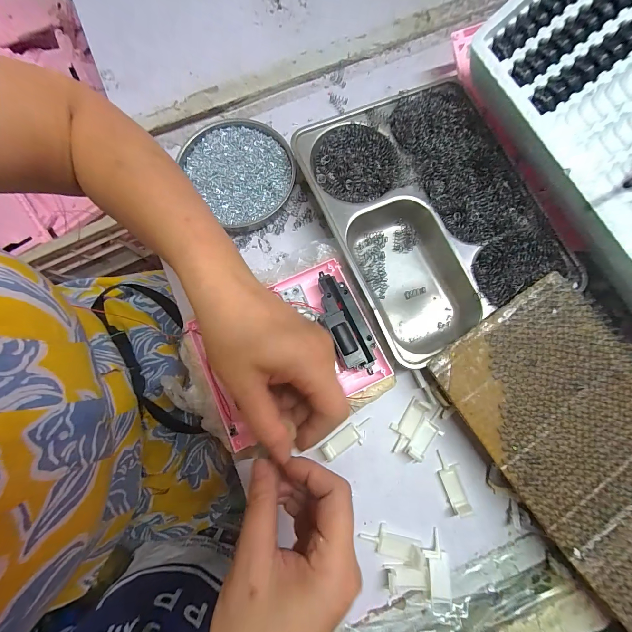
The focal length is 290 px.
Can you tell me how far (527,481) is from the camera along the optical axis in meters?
0.258

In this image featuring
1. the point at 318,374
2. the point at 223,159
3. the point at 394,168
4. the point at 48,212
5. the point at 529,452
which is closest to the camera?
the point at 318,374

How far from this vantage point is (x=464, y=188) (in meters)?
0.313

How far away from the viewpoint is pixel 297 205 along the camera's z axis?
0.352 meters

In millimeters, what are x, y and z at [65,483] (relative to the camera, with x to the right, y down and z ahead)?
(-153, 102, 179)

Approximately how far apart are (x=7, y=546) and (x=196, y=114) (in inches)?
16.97

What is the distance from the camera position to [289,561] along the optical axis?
0.164 m

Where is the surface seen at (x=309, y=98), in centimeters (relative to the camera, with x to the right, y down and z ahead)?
(-0.8, -28.4, 38.4)

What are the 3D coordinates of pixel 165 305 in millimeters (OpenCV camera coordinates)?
(-202, -14, 394)

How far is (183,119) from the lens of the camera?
1.210 ft

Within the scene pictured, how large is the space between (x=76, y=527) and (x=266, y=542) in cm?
12.1

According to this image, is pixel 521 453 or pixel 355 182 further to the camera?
pixel 355 182

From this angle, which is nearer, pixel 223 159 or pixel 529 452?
pixel 529 452

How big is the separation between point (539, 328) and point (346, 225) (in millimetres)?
209

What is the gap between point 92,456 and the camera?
0.200 metres

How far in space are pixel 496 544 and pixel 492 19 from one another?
0.497 meters

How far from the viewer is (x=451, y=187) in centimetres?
31.1

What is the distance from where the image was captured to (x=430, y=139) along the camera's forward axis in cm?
30.9

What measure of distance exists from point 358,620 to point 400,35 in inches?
26.40

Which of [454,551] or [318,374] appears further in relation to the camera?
[454,551]

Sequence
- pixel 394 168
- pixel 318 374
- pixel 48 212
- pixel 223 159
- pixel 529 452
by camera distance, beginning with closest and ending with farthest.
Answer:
1. pixel 318 374
2. pixel 529 452
3. pixel 394 168
4. pixel 223 159
5. pixel 48 212

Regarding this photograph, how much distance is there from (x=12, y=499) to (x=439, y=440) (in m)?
0.327

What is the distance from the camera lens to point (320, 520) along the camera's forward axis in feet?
0.551
